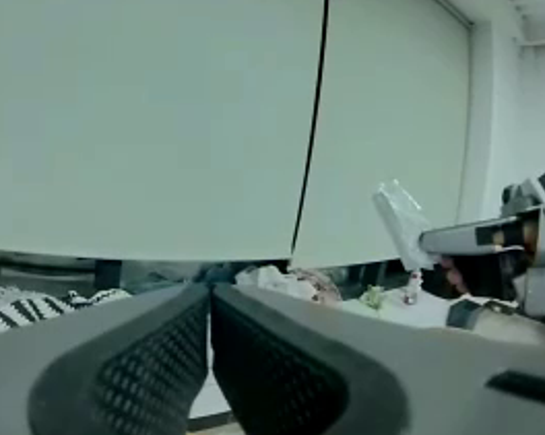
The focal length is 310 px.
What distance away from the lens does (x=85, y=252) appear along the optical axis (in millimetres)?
1059

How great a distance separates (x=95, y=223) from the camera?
1.051 meters

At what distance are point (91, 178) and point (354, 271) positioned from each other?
192.9cm

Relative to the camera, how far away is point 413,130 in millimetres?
2051

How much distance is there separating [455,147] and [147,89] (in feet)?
8.106

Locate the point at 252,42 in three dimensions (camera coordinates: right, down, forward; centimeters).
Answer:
(-6.5, -75.6, 121.0)

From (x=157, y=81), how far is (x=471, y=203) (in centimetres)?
268.6

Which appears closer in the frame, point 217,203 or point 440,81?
point 217,203

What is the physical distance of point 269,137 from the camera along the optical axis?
1384 mm

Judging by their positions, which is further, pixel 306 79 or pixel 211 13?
pixel 306 79

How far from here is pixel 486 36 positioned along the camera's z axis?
7.527ft

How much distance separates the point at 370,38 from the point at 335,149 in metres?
0.724

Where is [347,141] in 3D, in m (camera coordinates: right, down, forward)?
(0.422, -0.405, 1.689)

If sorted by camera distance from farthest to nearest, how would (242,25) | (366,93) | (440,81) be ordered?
(440,81) > (366,93) > (242,25)

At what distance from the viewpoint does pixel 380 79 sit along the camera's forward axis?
1.753 m

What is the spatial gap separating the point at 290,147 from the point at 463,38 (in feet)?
7.231

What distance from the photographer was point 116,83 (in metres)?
0.945

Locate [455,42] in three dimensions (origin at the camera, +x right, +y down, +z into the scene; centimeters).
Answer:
(161.2, -136.5, 224.2)

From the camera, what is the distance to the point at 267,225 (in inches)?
59.29

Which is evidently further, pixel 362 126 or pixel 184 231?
pixel 362 126

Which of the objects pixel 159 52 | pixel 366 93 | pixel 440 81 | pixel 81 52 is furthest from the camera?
pixel 440 81

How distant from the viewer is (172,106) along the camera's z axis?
3.576ft

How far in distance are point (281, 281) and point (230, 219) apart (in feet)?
1.359
